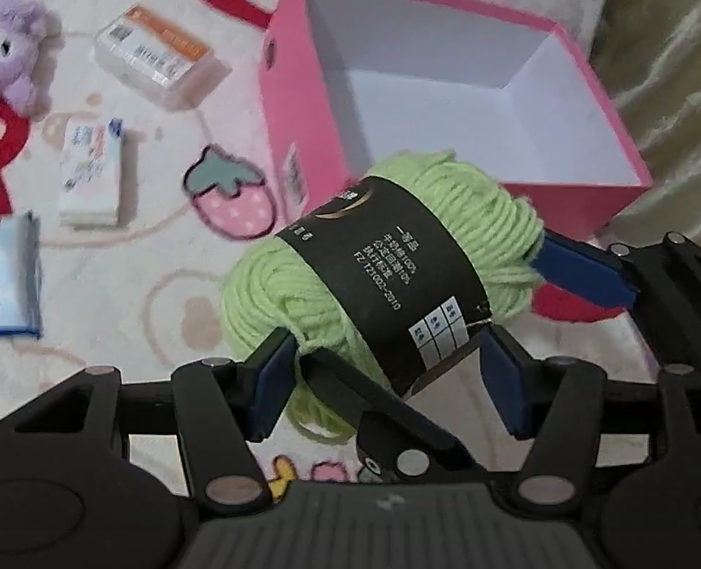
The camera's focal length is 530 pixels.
[request] Camera distance of the plush cartoon-print blanket @ (131, 272)?
[reply] 324 millimeters
[request] Need to know the nearer one: the open pink cardboard box @ (301, 113) or the spot at (393, 92).
[reply] The open pink cardboard box @ (301, 113)
[request] closest to cam between the spot at (44, 438) and the spot at (666, 321)?
[reply] The spot at (44, 438)
[request] Tell me the distance from the viewpoint to the spot at (425, 553).
[reply] 52 millimeters
[request] Please verify whether the lens is less than 200 millimeters from the spot at (257, 15). (Y/N)
[reply] N
